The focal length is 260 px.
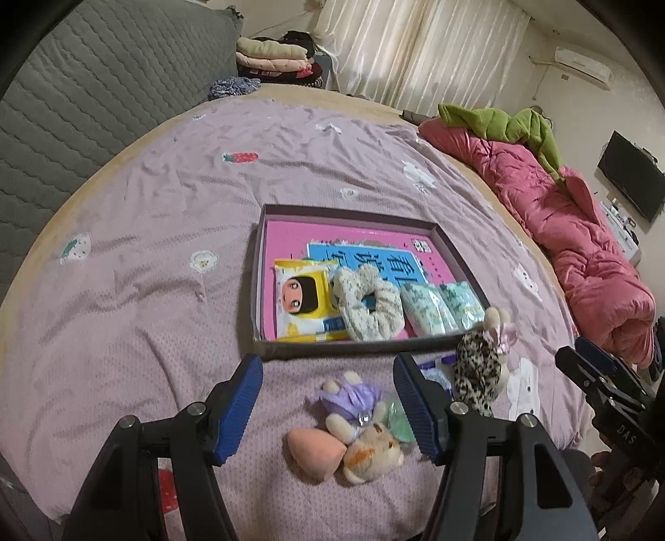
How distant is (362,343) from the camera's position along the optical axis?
0.228m

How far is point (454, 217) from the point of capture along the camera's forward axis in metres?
0.492

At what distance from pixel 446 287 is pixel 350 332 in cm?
15.9

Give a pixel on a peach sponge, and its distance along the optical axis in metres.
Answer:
[314, 452], 0.168 metres

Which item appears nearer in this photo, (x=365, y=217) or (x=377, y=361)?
(x=377, y=361)

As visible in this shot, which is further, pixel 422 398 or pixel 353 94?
pixel 353 94

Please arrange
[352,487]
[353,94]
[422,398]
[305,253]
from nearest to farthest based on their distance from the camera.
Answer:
[422,398] < [352,487] < [305,253] < [353,94]

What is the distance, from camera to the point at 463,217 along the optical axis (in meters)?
0.506

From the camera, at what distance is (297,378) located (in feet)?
0.718

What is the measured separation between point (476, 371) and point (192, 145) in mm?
662

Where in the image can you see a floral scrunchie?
(368, 302)

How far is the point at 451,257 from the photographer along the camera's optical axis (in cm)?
38.2

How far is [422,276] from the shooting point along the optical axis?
35.7 centimetres

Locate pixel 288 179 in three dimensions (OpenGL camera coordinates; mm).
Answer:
(-77, 209, -440)

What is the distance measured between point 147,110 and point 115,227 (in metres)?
0.556

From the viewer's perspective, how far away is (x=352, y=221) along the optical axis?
0.395m

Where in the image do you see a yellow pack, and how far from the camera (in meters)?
(306, 302), 0.261 meters

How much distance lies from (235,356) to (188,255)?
149 mm

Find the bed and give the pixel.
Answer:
[125,258]

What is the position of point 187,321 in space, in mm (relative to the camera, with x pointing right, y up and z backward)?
(-147, -31, -233)

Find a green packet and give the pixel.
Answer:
[399, 416]

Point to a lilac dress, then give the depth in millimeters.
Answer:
(351, 398), 205 millimeters

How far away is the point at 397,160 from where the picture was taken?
1.963 ft
